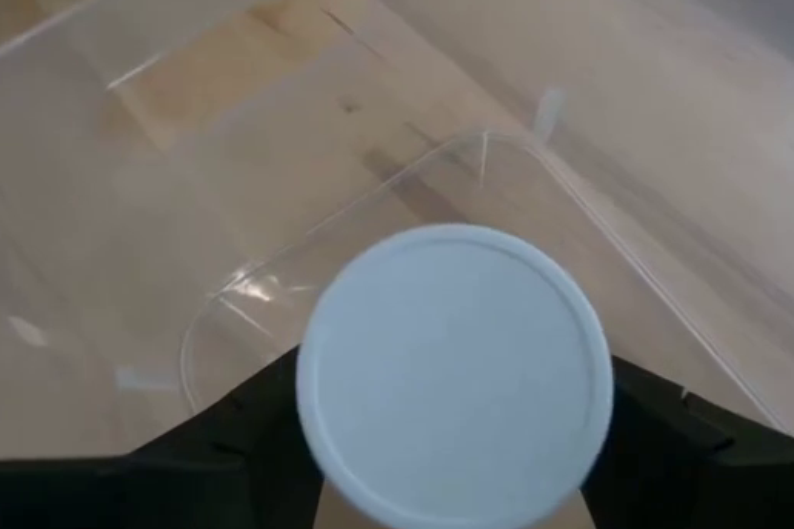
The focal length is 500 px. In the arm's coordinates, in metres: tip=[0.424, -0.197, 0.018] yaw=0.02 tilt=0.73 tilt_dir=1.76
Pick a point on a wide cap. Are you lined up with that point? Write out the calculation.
Wide cap: pixel (360, 446)
Where the gripper would land if lowered straight down: (450, 350)
Error right in the picture ≈ -0.010 m
Error up in the picture ≈ -0.021 m
Picture right, in the arm's axes = (cos(yaw), sin(yaw)) = (cos(0.02), sin(0.02)) = (1.000, 0.020)
Picture up, in the arm's axes = (-sin(yaw), cos(yaw)) = (-0.020, 1.000)
Move = error right × picture right + error up × picture up = -0.010 × (1.000, 0.020) + (-0.021) × (-0.020, 1.000) = (-0.010, -0.021) m
Goal = tip + move = (0.424, -0.197) + (-0.010, -0.021) = (0.414, -0.218) m
Distance to move = √((-0.010)² + (-0.021)²) = 0.023 m
Lined up (within 0.02 m)? 0.023 ≥ 0.02, so no
